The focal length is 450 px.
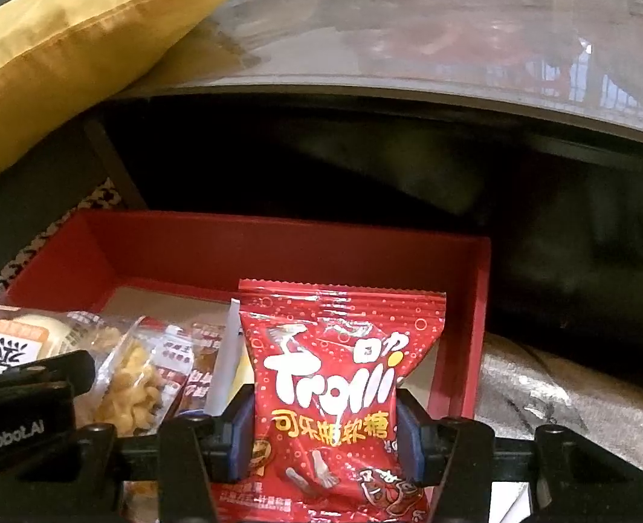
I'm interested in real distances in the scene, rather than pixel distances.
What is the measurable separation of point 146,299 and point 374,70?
0.23m

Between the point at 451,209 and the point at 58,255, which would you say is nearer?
the point at 451,209

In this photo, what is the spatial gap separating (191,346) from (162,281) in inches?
3.11

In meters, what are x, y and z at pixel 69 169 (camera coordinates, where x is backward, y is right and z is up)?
(-0.325, -0.207, 0.079)

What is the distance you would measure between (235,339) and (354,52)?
0.16 m

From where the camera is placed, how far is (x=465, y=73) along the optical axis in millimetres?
166

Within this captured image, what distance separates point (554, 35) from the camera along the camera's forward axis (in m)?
0.19

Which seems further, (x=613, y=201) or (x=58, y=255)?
(x=58, y=255)

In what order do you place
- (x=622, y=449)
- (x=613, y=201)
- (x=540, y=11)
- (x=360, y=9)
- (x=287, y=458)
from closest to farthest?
(x=287, y=458), (x=613, y=201), (x=622, y=449), (x=540, y=11), (x=360, y=9)

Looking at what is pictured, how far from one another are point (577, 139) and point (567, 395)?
0.15 metres

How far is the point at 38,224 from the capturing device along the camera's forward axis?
1.006 feet

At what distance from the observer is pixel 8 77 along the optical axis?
0.591 ft

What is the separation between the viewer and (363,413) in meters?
0.13

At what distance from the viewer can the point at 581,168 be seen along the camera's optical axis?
0.495 feet

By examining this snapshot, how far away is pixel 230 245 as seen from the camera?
27.7 centimetres

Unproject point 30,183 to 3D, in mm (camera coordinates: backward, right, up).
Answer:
(-295, -227, 65)

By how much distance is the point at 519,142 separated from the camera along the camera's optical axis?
158 millimetres

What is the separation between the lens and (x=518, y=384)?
23.3cm

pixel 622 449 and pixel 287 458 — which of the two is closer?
pixel 287 458

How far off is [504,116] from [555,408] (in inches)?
6.38

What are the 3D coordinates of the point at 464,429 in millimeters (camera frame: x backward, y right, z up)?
(-87, 31, -35)

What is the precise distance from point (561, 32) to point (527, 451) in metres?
0.22

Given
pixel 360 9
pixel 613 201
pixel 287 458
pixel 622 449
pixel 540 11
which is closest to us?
pixel 287 458
